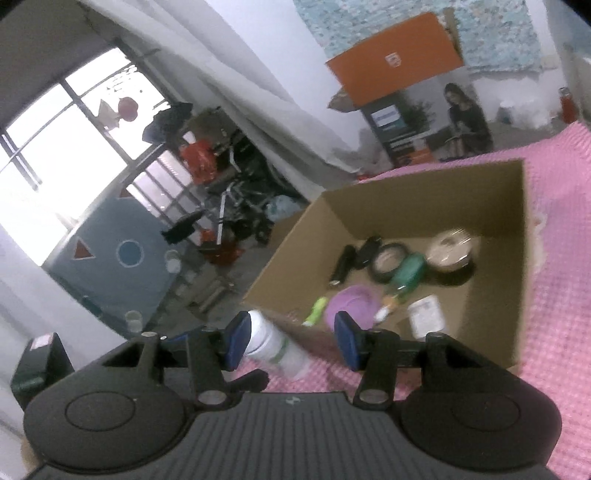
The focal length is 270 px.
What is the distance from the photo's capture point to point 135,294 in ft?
6.135

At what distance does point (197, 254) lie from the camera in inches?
88.13

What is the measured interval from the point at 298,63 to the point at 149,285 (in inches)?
73.22

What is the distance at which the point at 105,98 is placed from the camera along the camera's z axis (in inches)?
58.43

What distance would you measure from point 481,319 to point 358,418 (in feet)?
0.868

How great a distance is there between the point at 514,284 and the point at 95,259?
2.239 meters

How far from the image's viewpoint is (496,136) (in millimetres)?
1041

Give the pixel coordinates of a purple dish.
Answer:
(351,304)

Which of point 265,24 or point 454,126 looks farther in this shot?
point 265,24

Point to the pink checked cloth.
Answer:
(561,295)

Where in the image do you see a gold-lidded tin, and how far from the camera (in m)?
(450, 249), 0.274 m

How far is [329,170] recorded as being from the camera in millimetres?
1330

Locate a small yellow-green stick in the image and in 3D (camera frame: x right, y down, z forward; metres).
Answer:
[316,310], at (0.033, 0.085, 0.392)

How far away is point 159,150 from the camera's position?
2004mm

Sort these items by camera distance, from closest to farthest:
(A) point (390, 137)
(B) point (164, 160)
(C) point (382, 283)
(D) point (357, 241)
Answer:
(C) point (382, 283)
(D) point (357, 241)
(A) point (390, 137)
(B) point (164, 160)

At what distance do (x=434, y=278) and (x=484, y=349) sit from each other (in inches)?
4.68

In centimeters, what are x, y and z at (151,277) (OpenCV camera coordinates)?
(-112.1, 20.6, 196.5)

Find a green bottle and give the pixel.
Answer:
(408,271)

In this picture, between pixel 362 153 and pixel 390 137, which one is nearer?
pixel 390 137

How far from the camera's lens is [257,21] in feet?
3.303

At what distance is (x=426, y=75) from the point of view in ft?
2.238

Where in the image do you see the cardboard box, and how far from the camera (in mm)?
(491, 206), 255 mm

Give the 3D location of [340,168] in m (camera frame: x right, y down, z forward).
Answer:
(0.228, -0.401, 1.293)
